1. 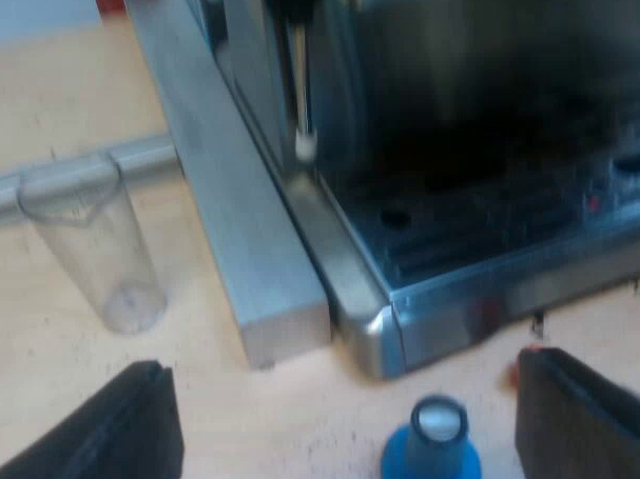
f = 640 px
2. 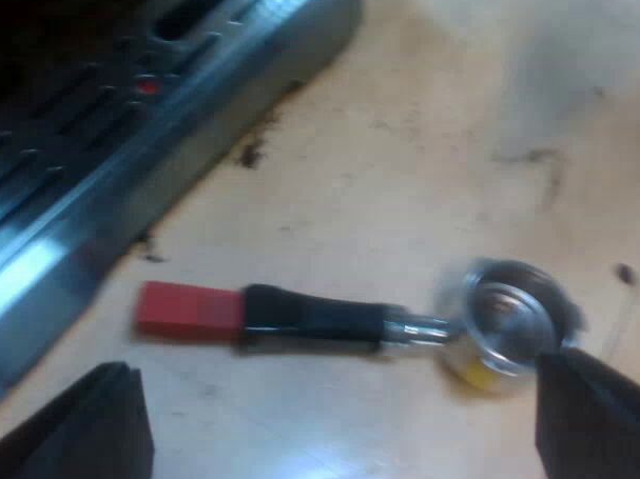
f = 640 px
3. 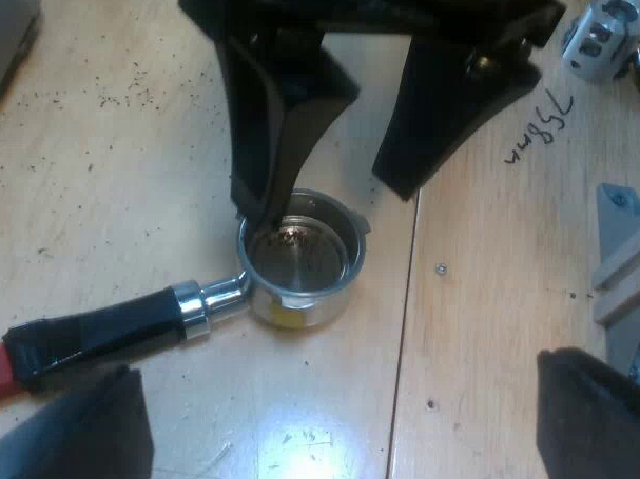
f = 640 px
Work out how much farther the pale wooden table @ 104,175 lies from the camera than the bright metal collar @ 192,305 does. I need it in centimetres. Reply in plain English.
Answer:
Looks like 5.4 centimetres.
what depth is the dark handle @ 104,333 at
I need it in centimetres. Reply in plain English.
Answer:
Depth: 27.6 centimetres.
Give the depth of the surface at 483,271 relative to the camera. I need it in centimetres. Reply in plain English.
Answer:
It's about 33.2 centimetres away.
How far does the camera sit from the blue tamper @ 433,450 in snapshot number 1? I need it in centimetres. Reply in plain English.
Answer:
Somewhere near 27.2 centimetres.
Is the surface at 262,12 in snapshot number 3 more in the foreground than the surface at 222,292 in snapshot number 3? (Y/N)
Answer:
Y
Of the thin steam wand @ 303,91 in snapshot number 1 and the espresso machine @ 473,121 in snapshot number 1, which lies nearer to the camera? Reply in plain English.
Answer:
The closer one is the thin steam wand.
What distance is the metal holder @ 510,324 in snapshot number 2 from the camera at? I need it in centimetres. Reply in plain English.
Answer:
I'd say 31.8 centimetres.
